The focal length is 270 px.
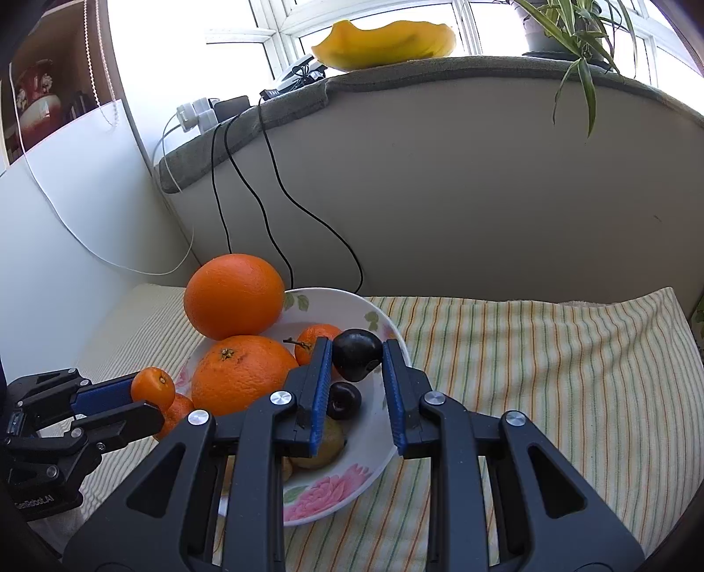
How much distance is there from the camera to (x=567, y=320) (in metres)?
0.153

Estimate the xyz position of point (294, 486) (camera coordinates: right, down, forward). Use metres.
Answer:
(-0.032, 0.112, 0.112)

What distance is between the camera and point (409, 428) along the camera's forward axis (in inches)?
2.71

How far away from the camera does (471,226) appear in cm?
31.6

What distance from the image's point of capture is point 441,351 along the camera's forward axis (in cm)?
17.5

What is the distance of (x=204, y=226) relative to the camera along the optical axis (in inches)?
18.25

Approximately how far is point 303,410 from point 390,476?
0.093 meters

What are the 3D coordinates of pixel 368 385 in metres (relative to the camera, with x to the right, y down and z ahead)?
(0.009, 0.064, 0.153)

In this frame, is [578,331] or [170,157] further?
[170,157]

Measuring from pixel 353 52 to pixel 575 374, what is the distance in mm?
363

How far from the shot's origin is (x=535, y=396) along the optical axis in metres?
0.127

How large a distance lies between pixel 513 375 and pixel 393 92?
0.288 m

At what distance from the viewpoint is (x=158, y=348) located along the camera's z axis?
0.836 feet

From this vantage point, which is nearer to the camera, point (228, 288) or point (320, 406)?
point (320, 406)

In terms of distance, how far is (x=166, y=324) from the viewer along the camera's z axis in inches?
11.24

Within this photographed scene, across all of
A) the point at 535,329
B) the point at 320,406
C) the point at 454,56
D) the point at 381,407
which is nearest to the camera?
the point at 320,406

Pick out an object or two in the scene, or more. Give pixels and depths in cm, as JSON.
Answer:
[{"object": "floral plate", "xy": [334, 492], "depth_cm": 9.9}, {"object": "large orange", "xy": [233, 302], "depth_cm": 16.2}, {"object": "dark cherry", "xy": [357, 354], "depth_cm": 11.4}, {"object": "big mandarin", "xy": [242, 374], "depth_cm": 12.9}]

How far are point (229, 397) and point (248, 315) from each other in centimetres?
6.0
